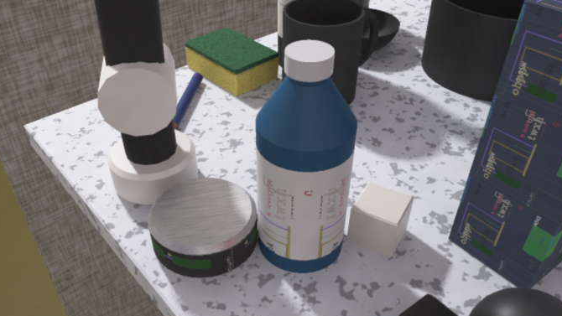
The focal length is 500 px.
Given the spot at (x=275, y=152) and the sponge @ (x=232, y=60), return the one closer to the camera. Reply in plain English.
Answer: It's the spot at (x=275, y=152).
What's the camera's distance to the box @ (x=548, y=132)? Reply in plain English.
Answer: 31.3 cm from the camera.
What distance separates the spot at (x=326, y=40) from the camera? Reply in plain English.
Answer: 51.0 cm, roughly.
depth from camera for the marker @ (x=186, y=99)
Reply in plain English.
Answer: Somewhere near 56.0 cm.
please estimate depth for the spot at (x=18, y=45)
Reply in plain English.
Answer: Roughly 74.4 cm.
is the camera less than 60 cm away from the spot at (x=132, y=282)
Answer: no
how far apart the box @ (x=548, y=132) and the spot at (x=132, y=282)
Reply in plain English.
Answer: Somewhere around 103.8 cm.
